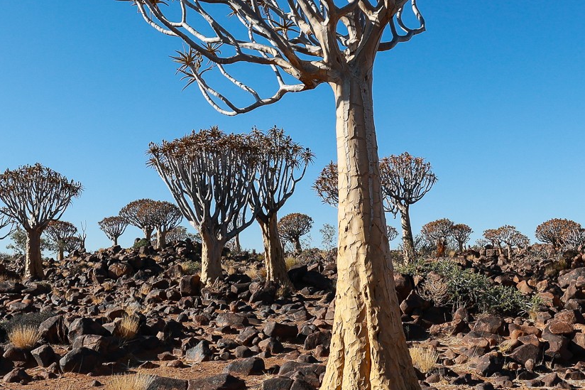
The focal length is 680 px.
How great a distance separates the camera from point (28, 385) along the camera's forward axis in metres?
11.0

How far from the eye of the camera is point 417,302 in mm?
14535

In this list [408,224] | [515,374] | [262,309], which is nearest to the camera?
[515,374]

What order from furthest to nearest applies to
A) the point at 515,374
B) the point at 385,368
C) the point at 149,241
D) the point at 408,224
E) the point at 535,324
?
1. the point at 149,241
2. the point at 408,224
3. the point at 535,324
4. the point at 515,374
5. the point at 385,368

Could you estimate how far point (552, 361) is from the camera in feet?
36.0

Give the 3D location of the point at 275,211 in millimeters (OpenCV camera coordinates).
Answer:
(-515, 478, 20741)

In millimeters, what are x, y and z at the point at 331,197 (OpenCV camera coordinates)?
(1854, 109, 32395)

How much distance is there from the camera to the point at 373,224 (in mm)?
8013

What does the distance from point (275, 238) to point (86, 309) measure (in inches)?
215

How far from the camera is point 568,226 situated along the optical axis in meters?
35.5

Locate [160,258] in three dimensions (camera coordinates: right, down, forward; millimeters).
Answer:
(-5058, 2410, 26500)

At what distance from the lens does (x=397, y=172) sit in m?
32.7

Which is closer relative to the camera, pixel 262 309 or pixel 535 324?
pixel 535 324

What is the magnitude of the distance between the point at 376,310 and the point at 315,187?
80.0 ft

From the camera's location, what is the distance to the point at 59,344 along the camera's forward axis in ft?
43.1

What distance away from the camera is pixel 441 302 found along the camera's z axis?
49.7 feet

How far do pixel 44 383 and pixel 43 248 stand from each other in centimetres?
4667

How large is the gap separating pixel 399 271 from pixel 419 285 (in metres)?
2.82

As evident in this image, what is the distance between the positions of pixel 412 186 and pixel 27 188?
17179mm

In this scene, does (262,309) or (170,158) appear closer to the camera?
(262,309)

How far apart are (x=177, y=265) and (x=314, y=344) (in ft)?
38.4

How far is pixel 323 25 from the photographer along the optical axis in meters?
8.19

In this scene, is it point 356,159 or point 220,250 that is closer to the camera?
point 356,159
